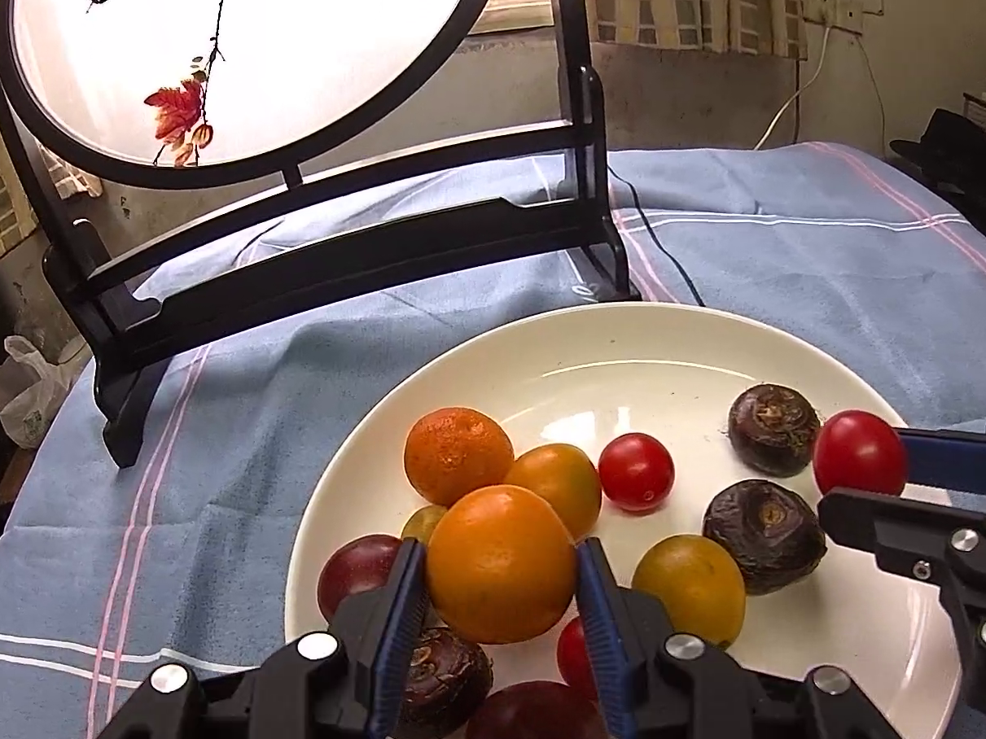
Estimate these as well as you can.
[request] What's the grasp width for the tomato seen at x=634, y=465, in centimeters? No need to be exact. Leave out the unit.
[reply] 3
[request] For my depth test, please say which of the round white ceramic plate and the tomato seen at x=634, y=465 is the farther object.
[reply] round white ceramic plate
